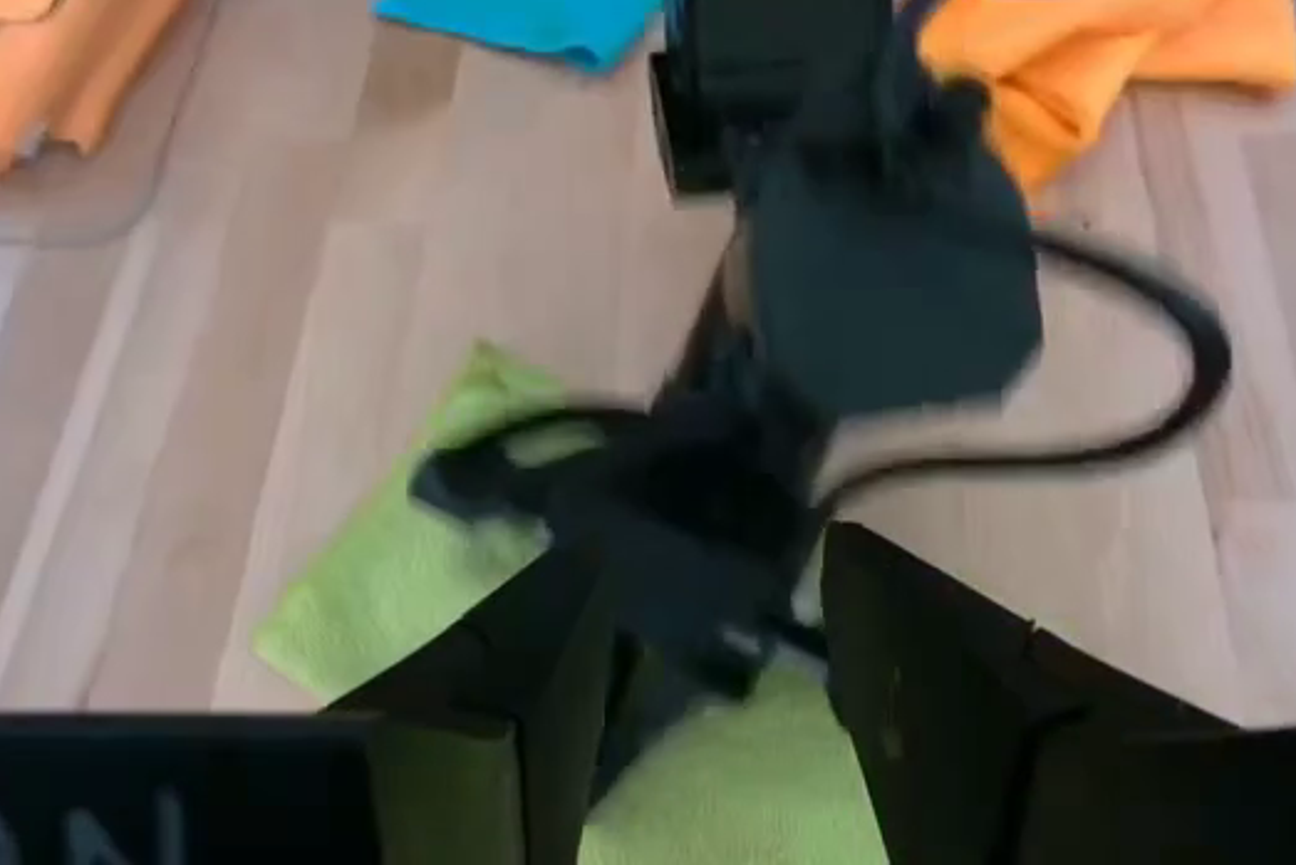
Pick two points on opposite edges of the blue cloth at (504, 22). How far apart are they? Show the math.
Real size ≈ 12.6 cm
Edge pixels: (407, 22), (648, 22)
Size in pixels = 648 - 407 = 241 px
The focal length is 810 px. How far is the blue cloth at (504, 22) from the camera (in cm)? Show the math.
Depth = focal length * real size / size in pixels = 810 * 12.6 / 241 = 42.3 cm
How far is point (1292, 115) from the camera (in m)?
0.379
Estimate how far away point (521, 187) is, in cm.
37.8
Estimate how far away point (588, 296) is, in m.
0.356
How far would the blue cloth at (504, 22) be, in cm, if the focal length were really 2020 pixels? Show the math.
Depth = focal length * real size / size in pixels = 2020 * 12.6 / 241 = 105.6 cm
